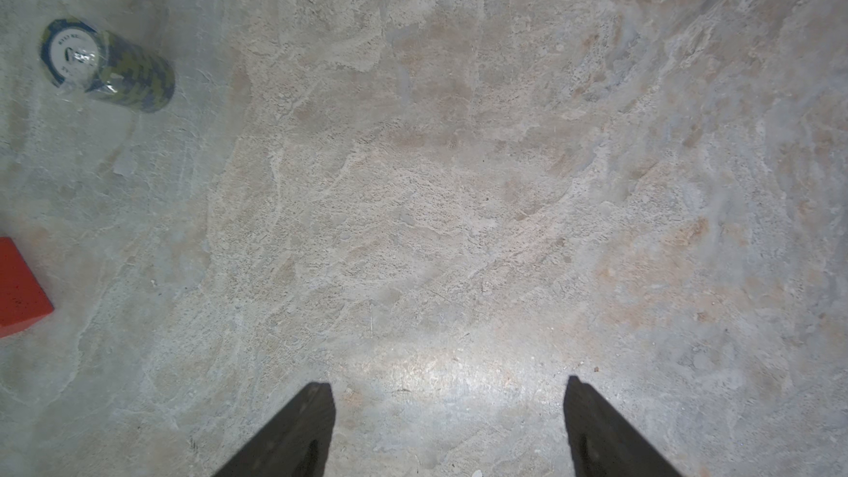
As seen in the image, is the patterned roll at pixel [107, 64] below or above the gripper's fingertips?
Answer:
above
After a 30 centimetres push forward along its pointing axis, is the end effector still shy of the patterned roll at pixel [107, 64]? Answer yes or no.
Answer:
no
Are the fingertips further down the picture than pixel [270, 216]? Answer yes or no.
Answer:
yes
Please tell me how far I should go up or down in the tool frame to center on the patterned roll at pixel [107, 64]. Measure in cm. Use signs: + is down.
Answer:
-7.4
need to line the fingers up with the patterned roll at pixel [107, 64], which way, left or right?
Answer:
left
